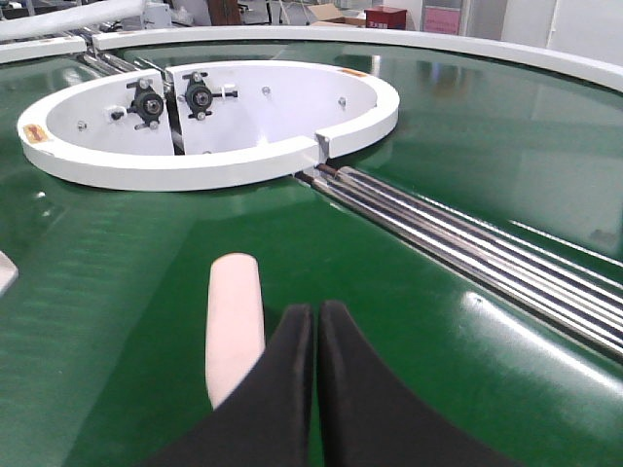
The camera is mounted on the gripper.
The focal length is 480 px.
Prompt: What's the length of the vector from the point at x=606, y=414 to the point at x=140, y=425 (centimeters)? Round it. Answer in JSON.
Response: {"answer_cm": 31}

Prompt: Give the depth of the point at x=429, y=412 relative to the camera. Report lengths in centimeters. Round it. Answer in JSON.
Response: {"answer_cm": 7}

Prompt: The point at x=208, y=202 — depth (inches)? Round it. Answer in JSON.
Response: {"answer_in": 23}

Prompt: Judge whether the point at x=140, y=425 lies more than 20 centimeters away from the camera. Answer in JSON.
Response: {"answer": true}

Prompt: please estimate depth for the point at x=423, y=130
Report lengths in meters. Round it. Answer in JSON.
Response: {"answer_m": 0.83}

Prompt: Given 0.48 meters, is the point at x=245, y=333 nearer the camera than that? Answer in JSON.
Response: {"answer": true}

